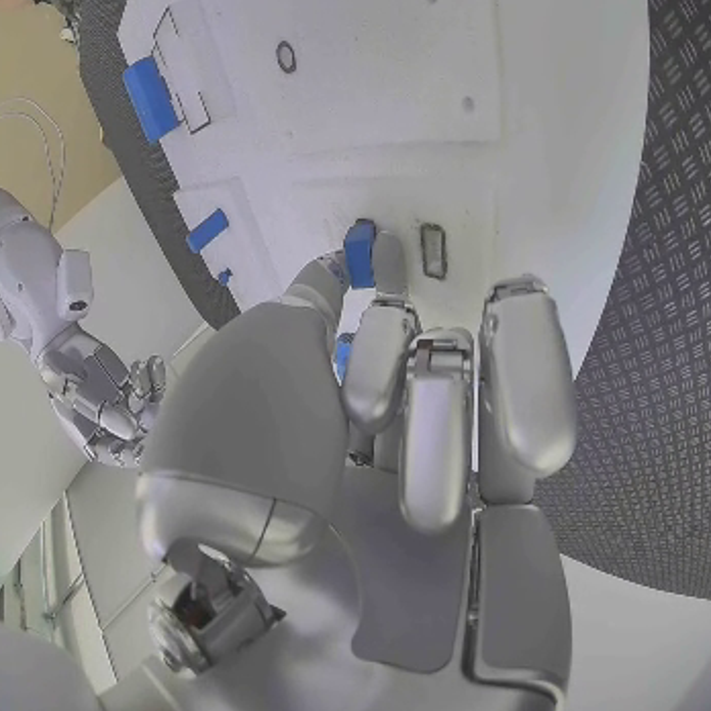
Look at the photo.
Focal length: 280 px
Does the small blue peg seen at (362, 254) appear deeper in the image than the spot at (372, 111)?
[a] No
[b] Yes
[b]
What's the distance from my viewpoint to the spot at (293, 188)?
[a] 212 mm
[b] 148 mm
[b]
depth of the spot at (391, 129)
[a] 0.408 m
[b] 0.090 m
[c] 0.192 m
[b]
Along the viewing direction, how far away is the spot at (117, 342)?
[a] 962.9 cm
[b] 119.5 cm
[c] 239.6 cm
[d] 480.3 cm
[b]
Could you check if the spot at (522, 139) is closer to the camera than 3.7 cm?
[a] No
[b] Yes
[a]
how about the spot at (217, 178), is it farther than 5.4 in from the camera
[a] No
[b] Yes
[b]
